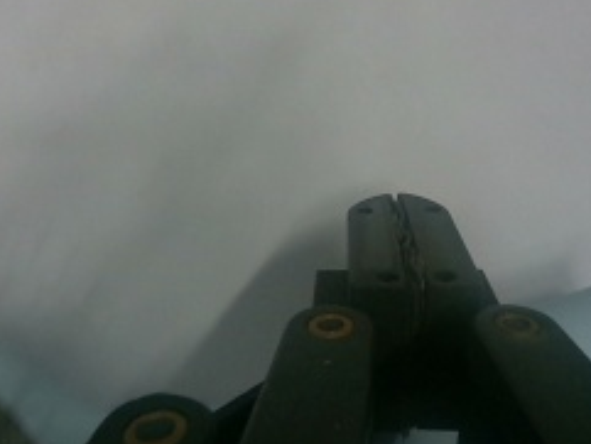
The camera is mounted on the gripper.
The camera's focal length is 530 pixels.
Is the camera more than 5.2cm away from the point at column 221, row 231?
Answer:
Yes.
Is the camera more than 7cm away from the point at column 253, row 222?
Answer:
Yes.
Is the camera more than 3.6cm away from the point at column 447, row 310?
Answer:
Yes.
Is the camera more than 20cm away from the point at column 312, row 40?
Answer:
No.
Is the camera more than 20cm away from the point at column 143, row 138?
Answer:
No.
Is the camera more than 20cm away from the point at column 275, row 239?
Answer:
No.
